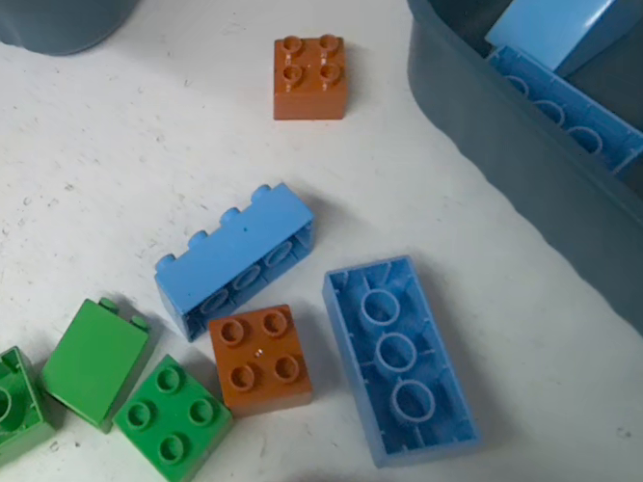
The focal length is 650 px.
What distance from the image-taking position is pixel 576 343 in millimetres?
285

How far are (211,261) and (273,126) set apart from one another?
0.090 meters

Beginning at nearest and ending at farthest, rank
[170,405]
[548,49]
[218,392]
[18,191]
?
[170,405], [218,392], [18,191], [548,49]

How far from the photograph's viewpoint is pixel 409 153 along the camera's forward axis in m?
0.315

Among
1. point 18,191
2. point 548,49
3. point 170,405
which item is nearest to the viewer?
point 170,405

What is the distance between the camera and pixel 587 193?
9.67 inches

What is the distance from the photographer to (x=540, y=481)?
0.864 feet

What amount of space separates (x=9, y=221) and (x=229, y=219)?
4.44 inches

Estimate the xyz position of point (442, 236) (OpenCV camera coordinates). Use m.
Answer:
(0.045, -0.003, 0.299)

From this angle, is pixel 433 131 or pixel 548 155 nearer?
pixel 548 155

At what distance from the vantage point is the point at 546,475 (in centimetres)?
26.4

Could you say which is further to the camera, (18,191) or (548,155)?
(18,191)

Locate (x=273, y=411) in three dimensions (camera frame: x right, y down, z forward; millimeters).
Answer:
(-21, 60, 262)

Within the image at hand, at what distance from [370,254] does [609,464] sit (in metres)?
0.100

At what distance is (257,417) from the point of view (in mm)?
261

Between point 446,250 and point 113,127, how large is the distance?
6.25 inches

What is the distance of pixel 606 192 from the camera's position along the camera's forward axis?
0.775 ft

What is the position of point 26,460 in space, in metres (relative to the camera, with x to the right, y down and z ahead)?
(-0.115, 0.083, 0.244)

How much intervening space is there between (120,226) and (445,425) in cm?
14.7

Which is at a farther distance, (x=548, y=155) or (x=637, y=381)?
(x=637, y=381)

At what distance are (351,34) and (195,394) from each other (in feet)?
0.628

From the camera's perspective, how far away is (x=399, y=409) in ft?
0.807

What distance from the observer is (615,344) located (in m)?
0.286
